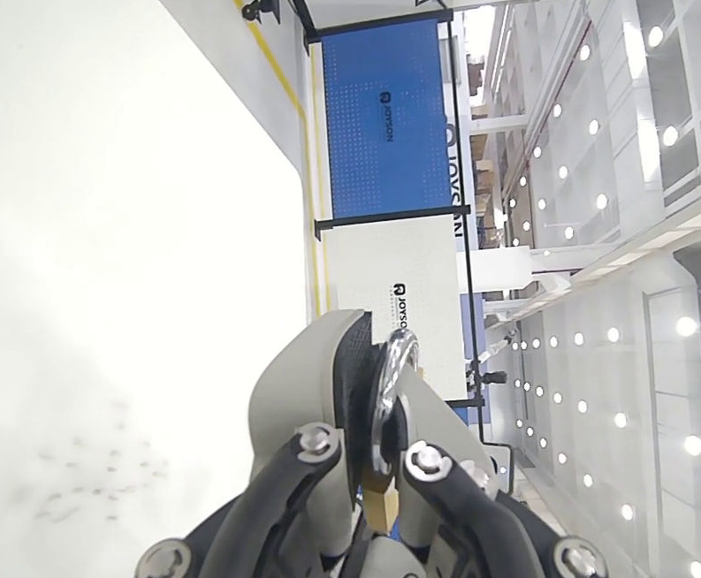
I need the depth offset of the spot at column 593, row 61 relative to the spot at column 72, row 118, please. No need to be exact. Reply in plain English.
Compared with the spot at column 72, row 118, the spot at column 593, row 61 is farther from the lens by 17ft.

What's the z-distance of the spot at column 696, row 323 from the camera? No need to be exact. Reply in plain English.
Measured from the camera, the spot at column 696, row 323 is 14ft away.

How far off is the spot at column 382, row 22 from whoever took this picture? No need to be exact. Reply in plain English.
The scene depth at the spot at column 382, row 22 is 11ft.

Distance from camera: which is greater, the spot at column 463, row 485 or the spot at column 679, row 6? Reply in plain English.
Seen from the camera, of the spot at column 463, row 485 and the spot at column 679, row 6 the further one is the spot at column 679, row 6.

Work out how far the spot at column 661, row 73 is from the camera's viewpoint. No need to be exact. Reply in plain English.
Relative to the camera, the spot at column 661, row 73 sits at a depth of 15ft.

